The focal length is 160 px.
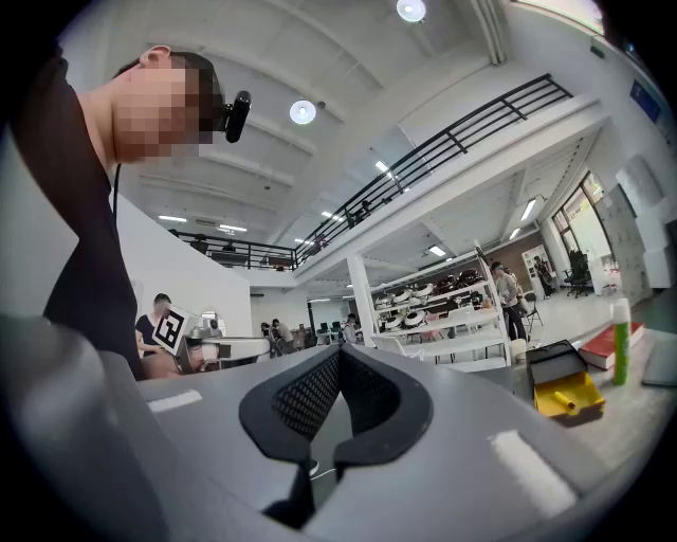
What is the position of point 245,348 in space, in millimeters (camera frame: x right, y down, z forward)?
(-139, 120, 198)

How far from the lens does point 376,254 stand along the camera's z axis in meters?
4.222

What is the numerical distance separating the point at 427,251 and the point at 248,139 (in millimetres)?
6092

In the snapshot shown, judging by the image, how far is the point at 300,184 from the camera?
544.1 centimetres

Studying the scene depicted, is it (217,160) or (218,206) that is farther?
(218,206)

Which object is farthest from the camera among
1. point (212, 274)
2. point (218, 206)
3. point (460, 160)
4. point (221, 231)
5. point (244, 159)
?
point (221, 231)

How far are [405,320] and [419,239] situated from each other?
85.25 inches

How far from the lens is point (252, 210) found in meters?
6.210

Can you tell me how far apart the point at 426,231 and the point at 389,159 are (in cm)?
332.1

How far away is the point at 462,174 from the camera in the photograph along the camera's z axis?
1753 mm

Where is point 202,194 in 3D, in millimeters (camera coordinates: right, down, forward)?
(-5295, -2781, 4626)

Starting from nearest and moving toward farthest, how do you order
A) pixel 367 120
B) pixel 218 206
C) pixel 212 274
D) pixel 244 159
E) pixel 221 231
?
pixel 212 274 < pixel 367 120 < pixel 244 159 < pixel 218 206 < pixel 221 231

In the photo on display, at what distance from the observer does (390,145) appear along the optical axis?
431.3 cm

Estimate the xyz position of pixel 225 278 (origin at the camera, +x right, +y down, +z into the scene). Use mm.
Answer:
(-1882, 193, 2265)

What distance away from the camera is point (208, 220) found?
576.5 cm

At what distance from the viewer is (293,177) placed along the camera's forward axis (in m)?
5.404

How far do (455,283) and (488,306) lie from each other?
2.205 ft

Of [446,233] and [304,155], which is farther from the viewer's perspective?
[304,155]

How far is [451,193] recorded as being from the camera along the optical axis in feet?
6.247

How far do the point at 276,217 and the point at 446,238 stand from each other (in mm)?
6688

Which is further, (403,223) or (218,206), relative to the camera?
(218,206)

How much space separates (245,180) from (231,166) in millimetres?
735

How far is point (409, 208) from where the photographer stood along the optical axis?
2379 millimetres
